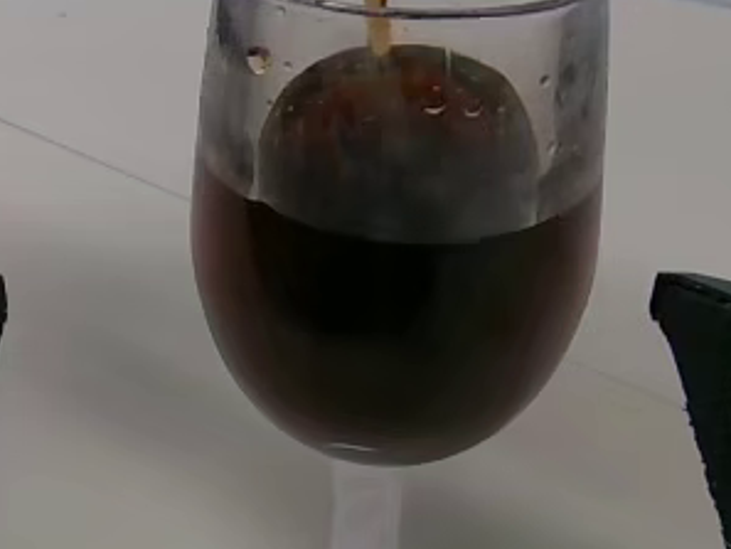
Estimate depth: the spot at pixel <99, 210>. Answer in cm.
Somewhere near 41.3 centimetres.
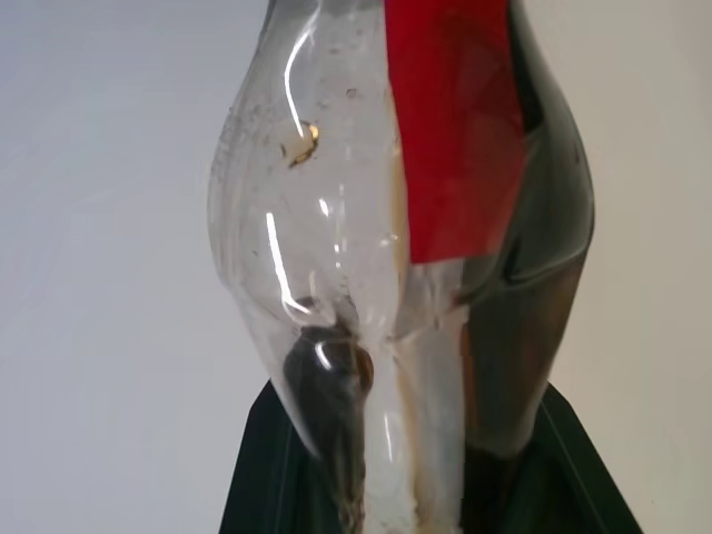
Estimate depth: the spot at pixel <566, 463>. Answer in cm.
Somewhere near 7.3 centimetres.
